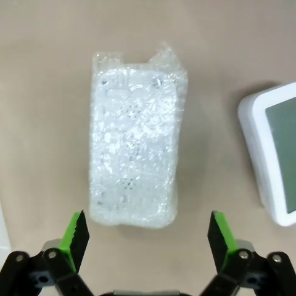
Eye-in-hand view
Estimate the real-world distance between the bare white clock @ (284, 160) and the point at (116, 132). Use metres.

0.16 metres

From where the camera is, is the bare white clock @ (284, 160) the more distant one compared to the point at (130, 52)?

no

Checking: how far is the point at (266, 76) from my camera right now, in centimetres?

The depth is 21 centimetres.

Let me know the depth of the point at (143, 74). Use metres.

I'd say 0.18 metres.

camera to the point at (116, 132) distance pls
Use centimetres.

The depth is 19 centimetres.

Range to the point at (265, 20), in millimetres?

It's roughly 199 millimetres from the lens.

